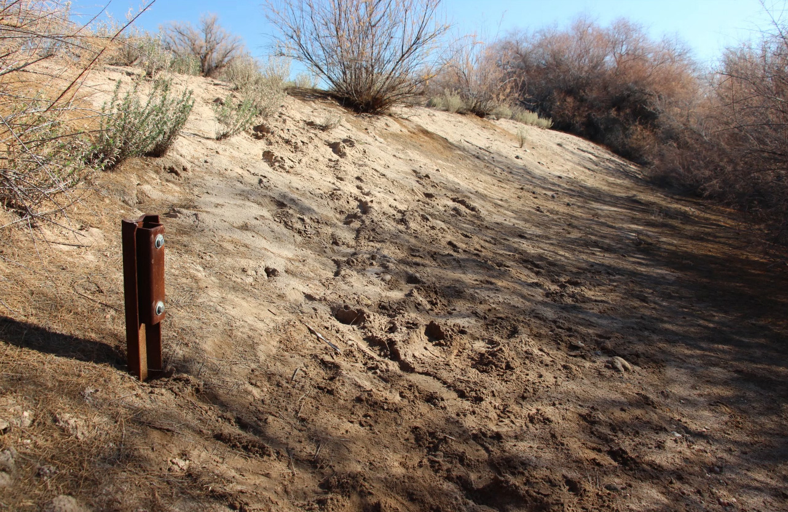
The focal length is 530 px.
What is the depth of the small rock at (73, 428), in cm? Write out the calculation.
Endpoints: (56, 414), (87, 435)
Physical size ≈ 15.3 cm
Apparent size = √((87 − 56)² + (435 − 414)²) = 37 px
Distance from the camera = focal length × physical size / apparent size = 530 × 15.3 / 37 = 219.2 cm
